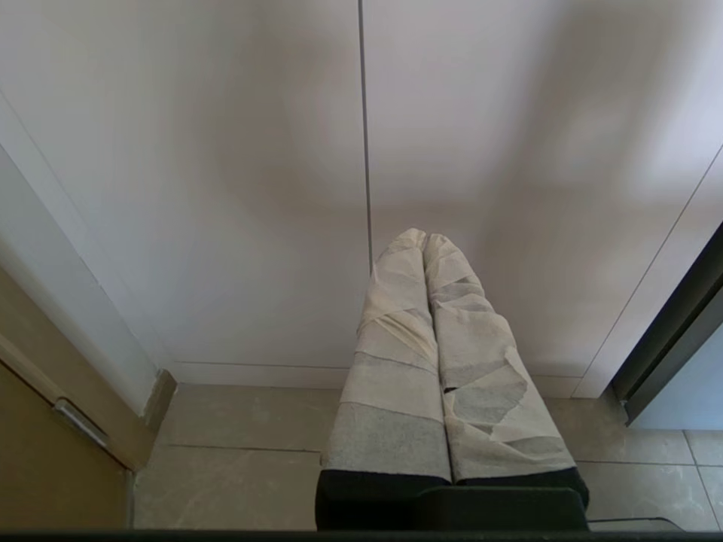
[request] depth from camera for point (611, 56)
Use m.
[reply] about 0.541 m
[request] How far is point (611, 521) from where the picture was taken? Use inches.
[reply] about 37.5 in
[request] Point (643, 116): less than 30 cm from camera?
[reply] no
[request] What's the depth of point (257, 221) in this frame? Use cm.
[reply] about 76.6 cm
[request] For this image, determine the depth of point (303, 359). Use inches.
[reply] about 42.8 in
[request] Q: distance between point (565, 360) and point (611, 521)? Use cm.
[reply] about 32.3 cm
